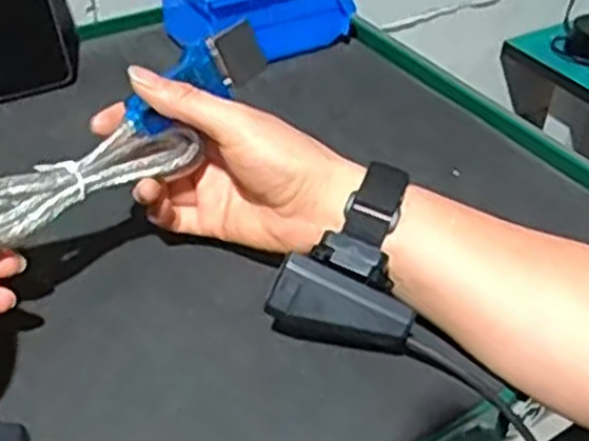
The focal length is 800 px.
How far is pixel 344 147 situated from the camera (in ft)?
1.936

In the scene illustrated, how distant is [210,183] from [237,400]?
0.436ft

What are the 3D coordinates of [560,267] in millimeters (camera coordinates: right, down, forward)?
(131, 23, 391)

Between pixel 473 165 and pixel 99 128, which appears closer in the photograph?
pixel 99 128

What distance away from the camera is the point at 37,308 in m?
0.444

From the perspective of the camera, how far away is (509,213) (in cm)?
54.0

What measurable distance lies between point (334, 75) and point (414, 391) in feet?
1.107

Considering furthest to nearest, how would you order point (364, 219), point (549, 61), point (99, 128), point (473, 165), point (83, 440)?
point (549, 61) → point (473, 165) → point (99, 128) → point (364, 219) → point (83, 440)

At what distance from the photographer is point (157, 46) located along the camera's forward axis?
0.693 m

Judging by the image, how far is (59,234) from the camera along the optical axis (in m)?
0.491

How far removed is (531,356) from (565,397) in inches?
1.02

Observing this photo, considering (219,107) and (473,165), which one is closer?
(219,107)

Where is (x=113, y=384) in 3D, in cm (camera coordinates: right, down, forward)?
(-9.0, 8.1, 39.8)

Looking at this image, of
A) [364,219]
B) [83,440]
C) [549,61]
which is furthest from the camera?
[549,61]

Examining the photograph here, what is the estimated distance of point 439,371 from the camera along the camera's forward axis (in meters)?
0.405

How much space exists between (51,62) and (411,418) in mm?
401

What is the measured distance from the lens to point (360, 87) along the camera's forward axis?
0.654 metres

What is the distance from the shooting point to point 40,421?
38.0cm

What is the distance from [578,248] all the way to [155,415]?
0.224 metres

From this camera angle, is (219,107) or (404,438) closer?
(404,438)

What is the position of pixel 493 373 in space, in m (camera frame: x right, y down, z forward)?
(0.101, 0.078, 0.401)

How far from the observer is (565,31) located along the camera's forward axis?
3.398ft

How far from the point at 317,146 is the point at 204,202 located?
0.265 feet
